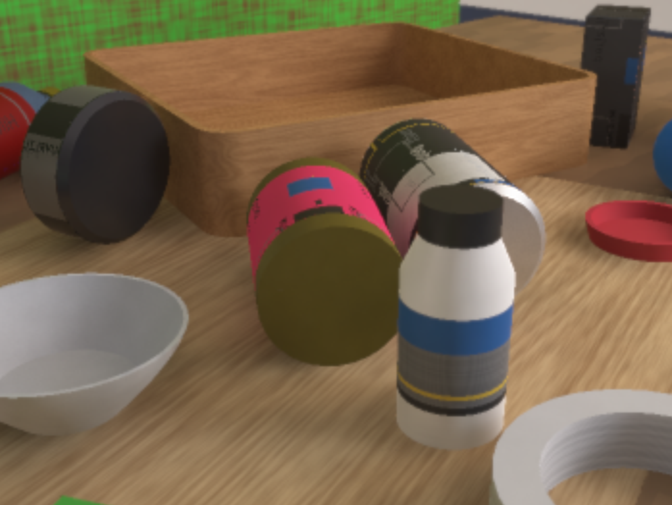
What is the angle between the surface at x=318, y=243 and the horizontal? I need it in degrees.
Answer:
90
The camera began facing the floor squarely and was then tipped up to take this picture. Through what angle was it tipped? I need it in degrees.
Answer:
66
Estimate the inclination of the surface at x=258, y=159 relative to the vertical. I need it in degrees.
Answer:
0
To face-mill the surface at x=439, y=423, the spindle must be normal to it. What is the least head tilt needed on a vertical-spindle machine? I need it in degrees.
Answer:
89
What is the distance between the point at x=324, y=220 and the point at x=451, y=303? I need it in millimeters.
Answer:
82
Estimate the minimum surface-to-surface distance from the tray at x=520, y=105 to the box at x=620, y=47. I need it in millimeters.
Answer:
16
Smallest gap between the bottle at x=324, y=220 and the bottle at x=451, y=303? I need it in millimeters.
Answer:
26
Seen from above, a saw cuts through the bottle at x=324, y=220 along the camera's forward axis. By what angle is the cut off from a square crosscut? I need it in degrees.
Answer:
82
